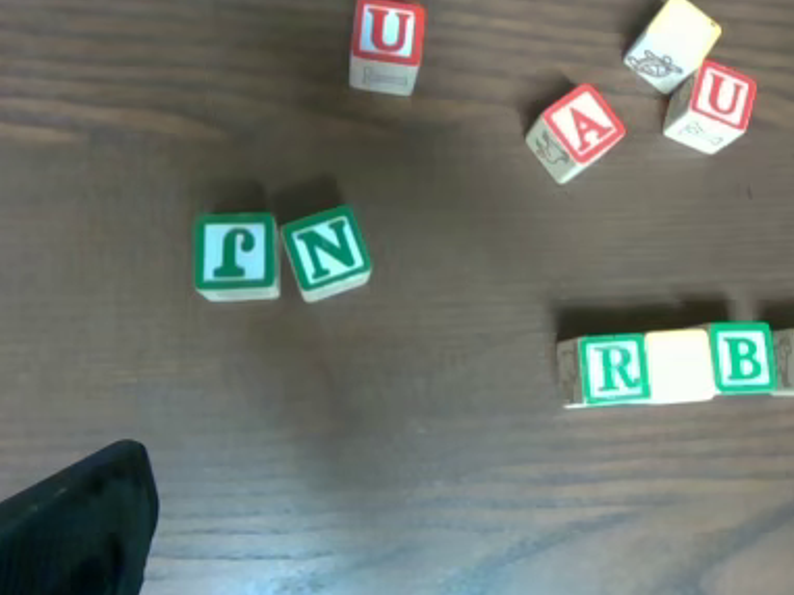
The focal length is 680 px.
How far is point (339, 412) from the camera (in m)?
0.285
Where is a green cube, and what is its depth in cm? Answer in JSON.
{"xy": [235, 252], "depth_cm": 26.1}
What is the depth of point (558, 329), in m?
0.312
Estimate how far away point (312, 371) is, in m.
0.286
